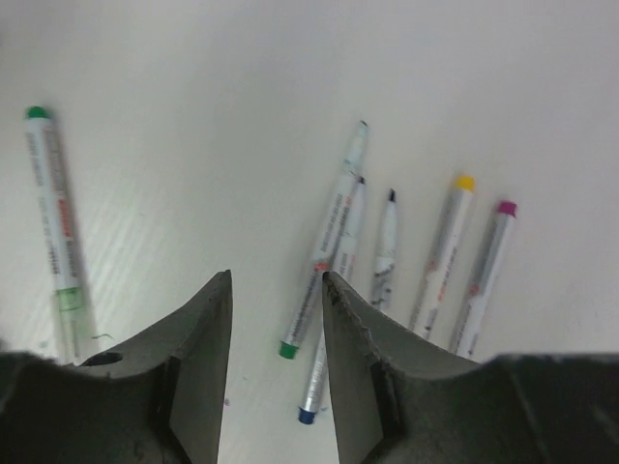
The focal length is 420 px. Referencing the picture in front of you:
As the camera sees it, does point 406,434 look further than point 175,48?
No

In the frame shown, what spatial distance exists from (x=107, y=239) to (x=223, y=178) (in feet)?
0.222

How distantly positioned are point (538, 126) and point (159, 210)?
0.703ft

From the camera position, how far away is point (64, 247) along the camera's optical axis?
20.3 cm

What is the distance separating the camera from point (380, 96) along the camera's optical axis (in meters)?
0.230

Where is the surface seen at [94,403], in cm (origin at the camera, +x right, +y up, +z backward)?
(-2.3, -1.9, -4.3)

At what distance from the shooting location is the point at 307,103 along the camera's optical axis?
0.224 metres

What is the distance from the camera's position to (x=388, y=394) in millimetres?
59

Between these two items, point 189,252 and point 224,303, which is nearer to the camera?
point 224,303

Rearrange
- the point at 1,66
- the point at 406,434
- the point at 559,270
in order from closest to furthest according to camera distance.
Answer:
the point at 406,434, the point at 1,66, the point at 559,270

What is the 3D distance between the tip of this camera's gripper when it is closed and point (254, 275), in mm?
73

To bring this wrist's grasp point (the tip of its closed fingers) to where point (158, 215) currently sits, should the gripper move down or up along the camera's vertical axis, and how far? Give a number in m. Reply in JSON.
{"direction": "up", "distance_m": 0.026}

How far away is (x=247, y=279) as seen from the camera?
0.219 metres

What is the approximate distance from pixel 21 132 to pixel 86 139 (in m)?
0.033

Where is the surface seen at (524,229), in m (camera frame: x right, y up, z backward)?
(0.120, 0.001, -0.241)

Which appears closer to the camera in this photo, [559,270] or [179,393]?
[179,393]

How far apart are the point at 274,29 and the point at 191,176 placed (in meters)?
0.090

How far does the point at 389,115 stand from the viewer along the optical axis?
9.07 inches

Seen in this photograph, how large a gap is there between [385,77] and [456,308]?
0.434 feet

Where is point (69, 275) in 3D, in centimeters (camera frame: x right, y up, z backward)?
(-12.2, -2.2, -20.3)

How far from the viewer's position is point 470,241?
0.774ft

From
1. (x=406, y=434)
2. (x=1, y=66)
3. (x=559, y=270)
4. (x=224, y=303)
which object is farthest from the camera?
(x=559, y=270)

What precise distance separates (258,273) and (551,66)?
20.2 centimetres

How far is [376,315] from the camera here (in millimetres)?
103

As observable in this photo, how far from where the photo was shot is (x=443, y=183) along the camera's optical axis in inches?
9.24

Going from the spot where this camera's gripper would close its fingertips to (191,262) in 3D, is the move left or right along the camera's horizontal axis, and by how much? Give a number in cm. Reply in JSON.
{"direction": "left", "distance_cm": 5.0}

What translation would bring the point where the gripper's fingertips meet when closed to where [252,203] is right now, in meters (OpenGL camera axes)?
(-0.018, 0.032, -0.071)
